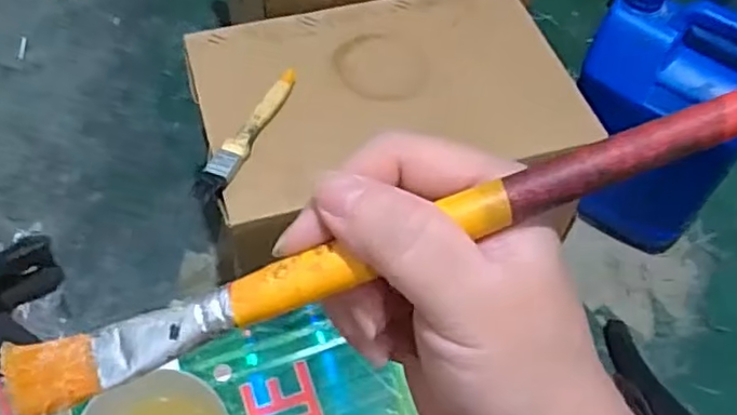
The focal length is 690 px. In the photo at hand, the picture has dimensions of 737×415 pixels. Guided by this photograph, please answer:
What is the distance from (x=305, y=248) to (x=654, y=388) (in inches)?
26.32

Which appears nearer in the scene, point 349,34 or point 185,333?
point 185,333

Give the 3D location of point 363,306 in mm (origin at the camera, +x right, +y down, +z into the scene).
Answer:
(-1, 30, 207)

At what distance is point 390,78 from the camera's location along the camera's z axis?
0.684 meters

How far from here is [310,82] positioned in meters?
0.676

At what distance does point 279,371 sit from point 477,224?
1.134ft

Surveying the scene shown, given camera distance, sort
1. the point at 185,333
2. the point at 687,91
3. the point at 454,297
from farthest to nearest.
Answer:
the point at 687,91, the point at 185,333, the point at 454,297

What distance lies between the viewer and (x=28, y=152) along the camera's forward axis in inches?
35.60

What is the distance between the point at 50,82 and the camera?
984 millimetres

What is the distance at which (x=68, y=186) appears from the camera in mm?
893

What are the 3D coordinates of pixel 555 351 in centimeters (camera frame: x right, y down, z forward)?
(5.3, 4.1, 19.3)

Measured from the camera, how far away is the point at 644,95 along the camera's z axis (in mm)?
704

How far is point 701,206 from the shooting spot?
0.835 meters

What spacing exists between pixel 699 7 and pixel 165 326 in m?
0.672

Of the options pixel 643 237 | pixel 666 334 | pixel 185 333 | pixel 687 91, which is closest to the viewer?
pixel 185 333

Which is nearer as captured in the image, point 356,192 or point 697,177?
point 356,192

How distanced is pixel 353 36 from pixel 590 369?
0.555 m

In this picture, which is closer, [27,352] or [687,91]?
[27,352]

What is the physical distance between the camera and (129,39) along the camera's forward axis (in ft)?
3.410

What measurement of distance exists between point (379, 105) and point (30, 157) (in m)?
0.502

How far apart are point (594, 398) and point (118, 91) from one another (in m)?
0.918

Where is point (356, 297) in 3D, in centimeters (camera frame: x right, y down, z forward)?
(-0.4, 2.7, 20.9)

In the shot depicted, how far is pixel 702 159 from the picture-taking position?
808 mm
